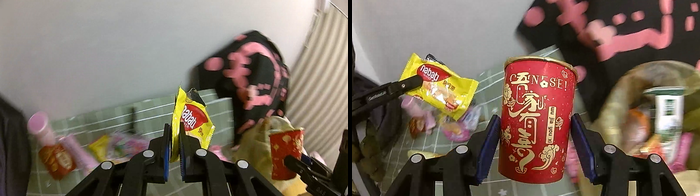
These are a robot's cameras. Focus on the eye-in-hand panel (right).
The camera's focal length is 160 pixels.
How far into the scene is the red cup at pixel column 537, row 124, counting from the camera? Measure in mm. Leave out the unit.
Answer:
96
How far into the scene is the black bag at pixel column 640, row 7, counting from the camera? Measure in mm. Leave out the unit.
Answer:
250
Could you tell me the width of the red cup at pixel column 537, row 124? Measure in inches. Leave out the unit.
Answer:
1.9
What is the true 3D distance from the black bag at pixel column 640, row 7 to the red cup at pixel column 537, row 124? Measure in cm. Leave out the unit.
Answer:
31.0
